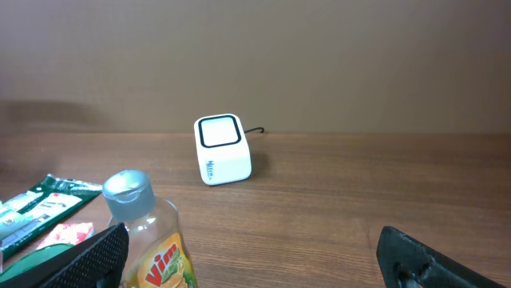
Distance from the jaw tips to the bottle along the approach axis, in millimeters? Roughly is fine. Just the number.
63

How much left-right adjustment before the fingers are lined up with the bottle, in millimeters? Roughly is fine.
70 left

Vertical offset of the bottle w.r.t. gripper axis, end-effector frame. Report lengths in millimeters. Roughly is fine.
92 down

